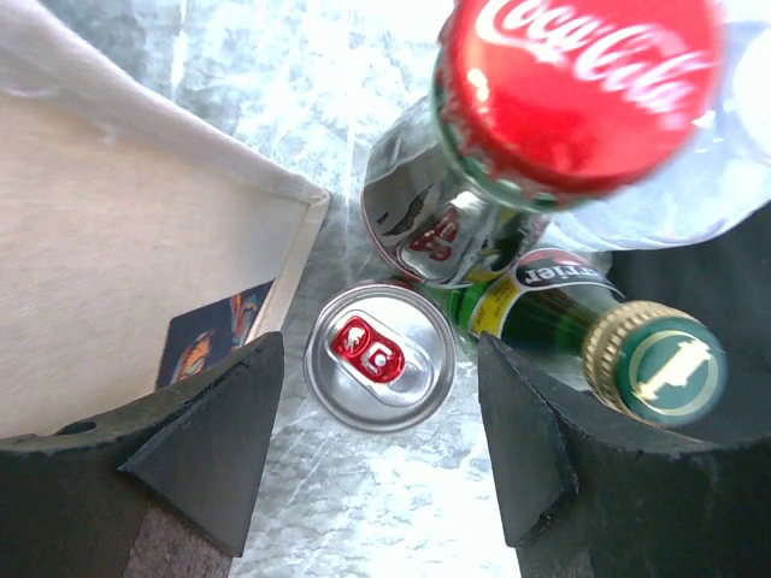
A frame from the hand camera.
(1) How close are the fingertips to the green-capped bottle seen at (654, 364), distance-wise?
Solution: Around 7.7 cm.
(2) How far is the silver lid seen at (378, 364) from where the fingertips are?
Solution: Around 1.2 cm.
